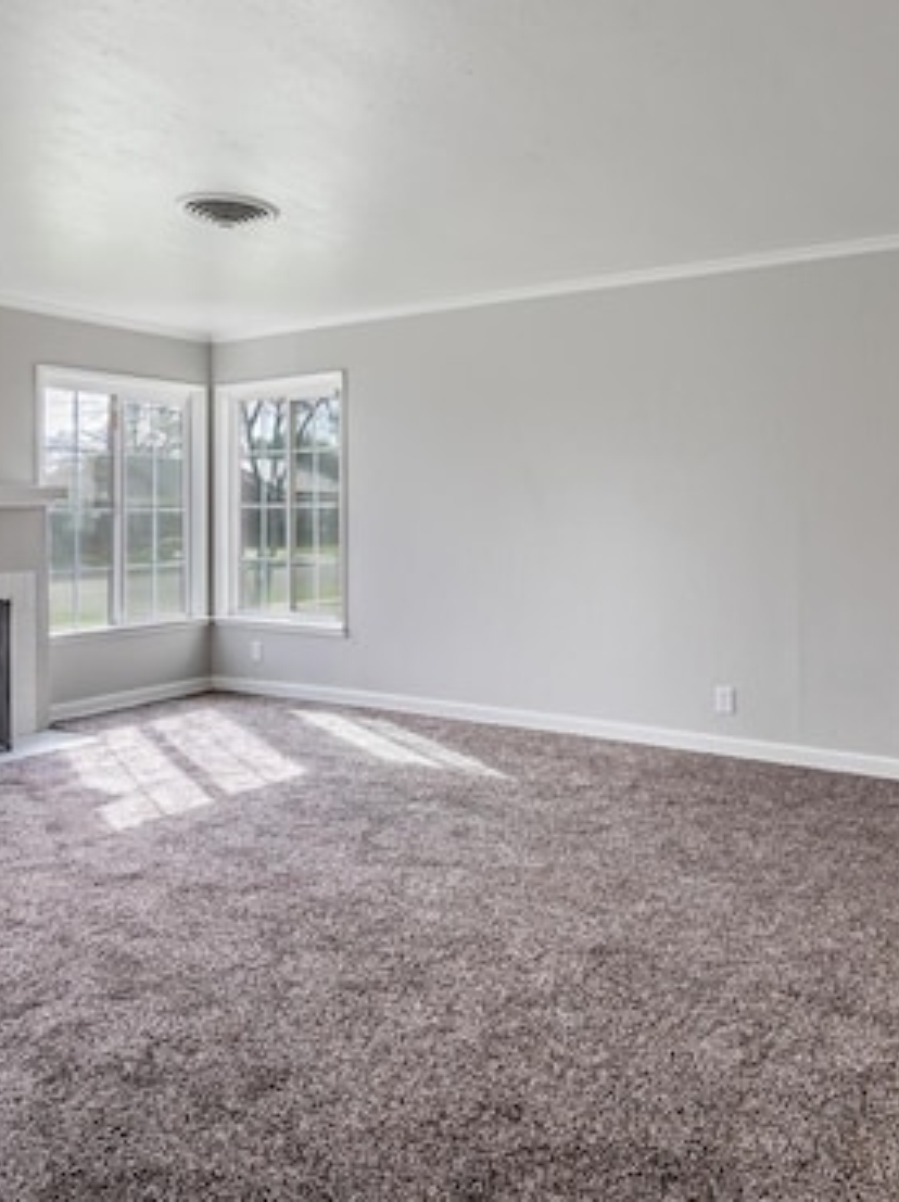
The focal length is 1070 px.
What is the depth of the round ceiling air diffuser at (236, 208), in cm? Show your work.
Edge pixels: (183, 207), (278, 213)
True size ≈ 36.7 cm
Apparent size = √((278 - 183)² + (213 - 207)²) = 95 px
Distance from the camera = focal length × true size / apparent size = 1070 × 36.7 / 95 = 413.4 cm
